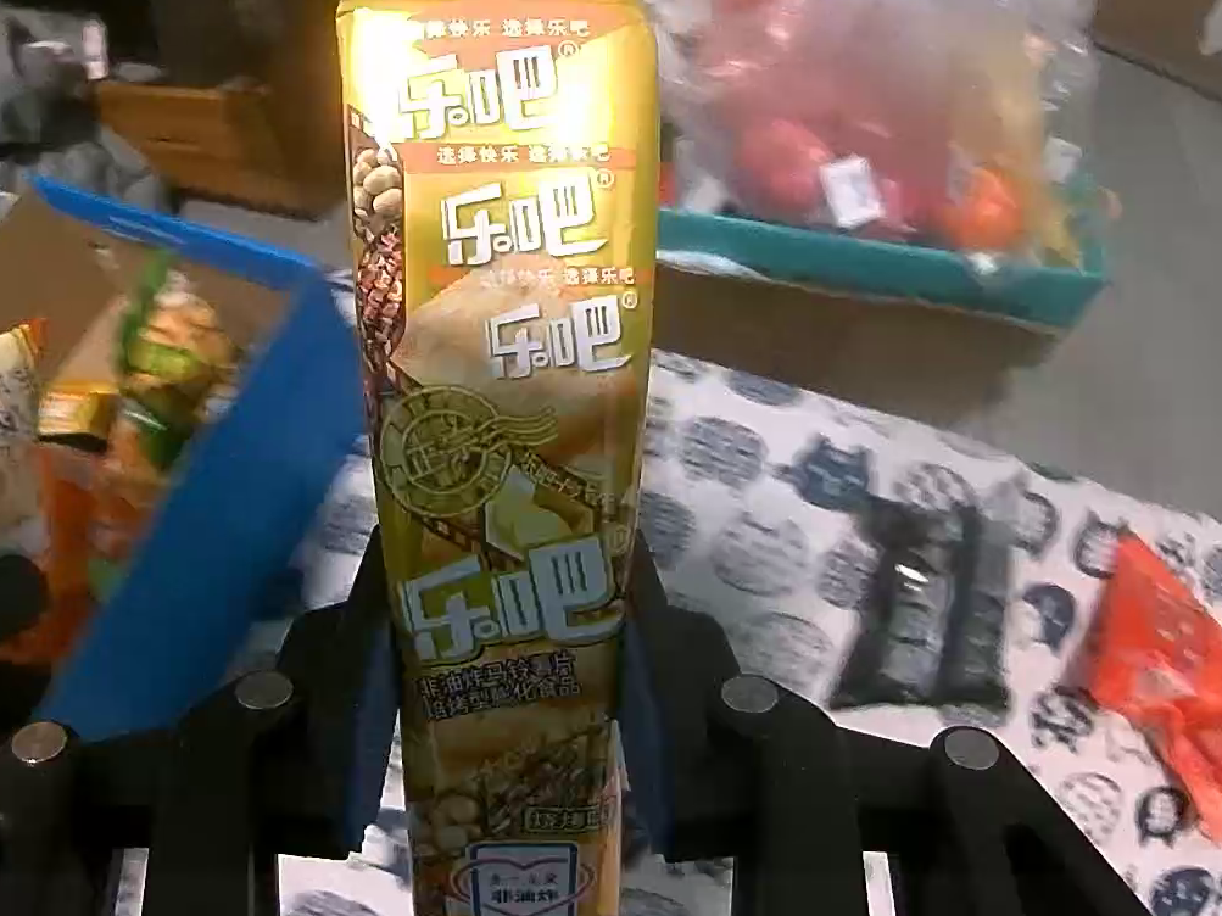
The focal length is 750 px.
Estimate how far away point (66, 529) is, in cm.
28.4
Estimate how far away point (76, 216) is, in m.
0.37
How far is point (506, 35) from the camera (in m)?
0.09
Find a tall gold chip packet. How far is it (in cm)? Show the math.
Location: (494, 46)
Opposite edges: (377, 489), (638, 471)
Span in the image = √((638 − 377)² + (489 − 471)²) = 262 px
True span ≈ 3.3 cm
Depth = focal length × true span ÷ span in the image = 750 × 3.3 ÷ 262 = 9.4 cm
